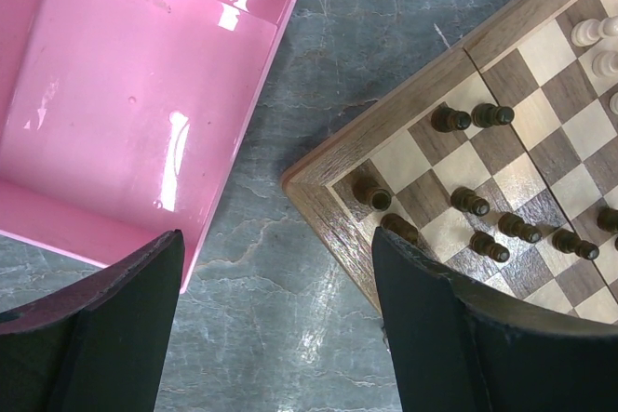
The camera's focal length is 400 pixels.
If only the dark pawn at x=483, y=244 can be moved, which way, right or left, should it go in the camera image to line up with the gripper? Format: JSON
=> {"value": "left"}
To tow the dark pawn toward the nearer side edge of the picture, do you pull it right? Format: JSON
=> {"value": "yes"}
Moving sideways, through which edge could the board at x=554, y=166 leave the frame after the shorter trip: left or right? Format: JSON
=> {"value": "right"}
